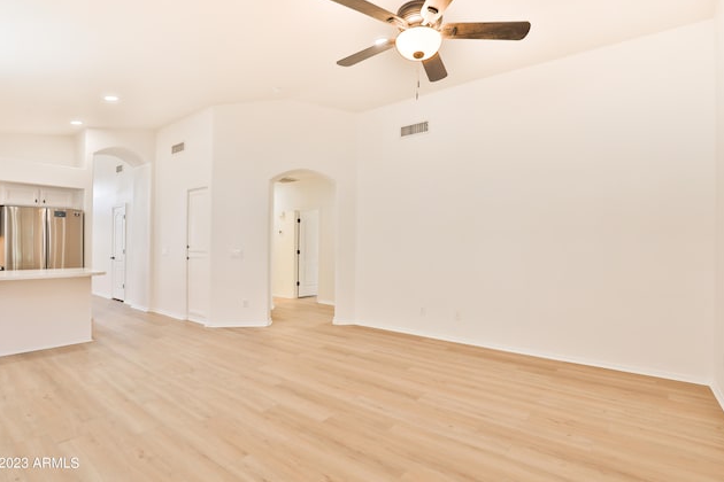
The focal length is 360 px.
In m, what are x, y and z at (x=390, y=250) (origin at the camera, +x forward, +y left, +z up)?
(5.60, -0.43, -0.15)

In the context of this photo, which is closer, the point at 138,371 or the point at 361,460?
the point at 361,460

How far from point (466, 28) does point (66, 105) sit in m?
6.02

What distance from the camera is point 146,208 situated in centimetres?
692

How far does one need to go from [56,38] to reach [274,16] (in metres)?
2.33

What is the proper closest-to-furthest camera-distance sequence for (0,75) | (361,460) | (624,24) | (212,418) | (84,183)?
(361,460), (212,418), (624,24), (0,75), (84,183)

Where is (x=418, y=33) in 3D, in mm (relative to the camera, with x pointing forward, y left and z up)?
(2606, -408, 1486)

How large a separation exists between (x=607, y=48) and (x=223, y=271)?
224 inches

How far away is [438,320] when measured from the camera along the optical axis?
5.09 metres

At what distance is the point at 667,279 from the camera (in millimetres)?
3608

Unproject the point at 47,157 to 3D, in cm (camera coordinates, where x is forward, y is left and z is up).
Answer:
(711, 609, 162)

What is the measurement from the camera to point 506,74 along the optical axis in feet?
14.9

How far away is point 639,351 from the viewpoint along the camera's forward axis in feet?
12.2

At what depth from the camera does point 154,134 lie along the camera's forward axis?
6905 mm

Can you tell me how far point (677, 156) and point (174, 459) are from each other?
4936mm

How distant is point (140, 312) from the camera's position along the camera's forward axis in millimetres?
6764

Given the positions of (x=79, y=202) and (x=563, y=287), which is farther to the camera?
(x=79, y=202)

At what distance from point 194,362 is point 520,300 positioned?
3816mm

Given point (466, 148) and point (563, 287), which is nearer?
point (563, 287)

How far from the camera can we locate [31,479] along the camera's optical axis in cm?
202

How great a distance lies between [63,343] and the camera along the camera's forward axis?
15.0 feet

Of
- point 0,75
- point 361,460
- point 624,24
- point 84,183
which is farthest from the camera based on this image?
point 84,183

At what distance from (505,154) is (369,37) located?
7.10 feet
